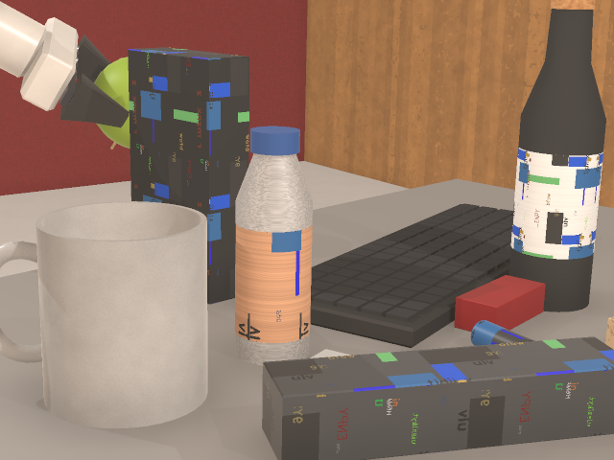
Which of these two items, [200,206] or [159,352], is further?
[200,206]

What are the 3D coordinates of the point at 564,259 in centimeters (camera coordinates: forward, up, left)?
(71.8, -2.1, -18.4)

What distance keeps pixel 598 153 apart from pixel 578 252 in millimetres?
72

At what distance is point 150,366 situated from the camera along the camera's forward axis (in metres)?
0.524

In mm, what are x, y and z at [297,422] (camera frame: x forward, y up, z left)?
(484, -93, 4)

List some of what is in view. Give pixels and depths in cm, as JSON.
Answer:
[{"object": "bottle", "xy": [273, 251], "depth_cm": 59.8}]

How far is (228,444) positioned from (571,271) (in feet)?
1.049

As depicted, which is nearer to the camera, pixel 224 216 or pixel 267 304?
pixel 267 304

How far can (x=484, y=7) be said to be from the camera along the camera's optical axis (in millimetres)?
3804

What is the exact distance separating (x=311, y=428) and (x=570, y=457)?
13.4 centimetres

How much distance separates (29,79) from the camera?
791mm

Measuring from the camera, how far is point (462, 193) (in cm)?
112.1

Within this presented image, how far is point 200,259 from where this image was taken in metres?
0.538

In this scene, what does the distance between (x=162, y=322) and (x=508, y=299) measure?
26.6 centimetres

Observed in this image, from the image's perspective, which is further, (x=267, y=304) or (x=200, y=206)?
(x=200, y=206)

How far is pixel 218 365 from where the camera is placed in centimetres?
61.6

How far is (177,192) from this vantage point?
2.406 ft

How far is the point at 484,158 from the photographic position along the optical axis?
3.908 meters
